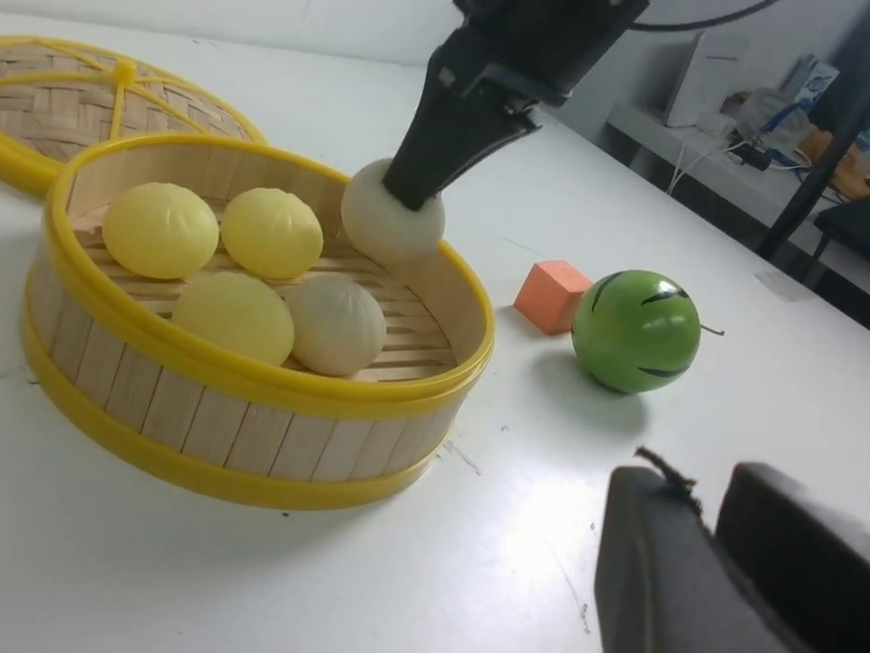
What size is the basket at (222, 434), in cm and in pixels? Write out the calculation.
Physical span ≈ 19.9 cm
Edges: (32, 262), (471, 388)
Span in pixels = √((471 - 32)² + (388 - 262)²) = 457 px
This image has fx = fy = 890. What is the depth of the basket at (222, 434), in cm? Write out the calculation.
Depth = focal length · physical span / span in pixels = 890 · 19.9 / 457 = 38.8 cm
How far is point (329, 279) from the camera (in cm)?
42.3
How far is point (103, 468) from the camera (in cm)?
35.8
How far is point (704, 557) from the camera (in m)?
0.09
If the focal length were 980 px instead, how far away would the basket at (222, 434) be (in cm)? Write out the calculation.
Depth = focal length · physical span / span in pixels = 980 · 19.9 / 457 = 42.7 cm
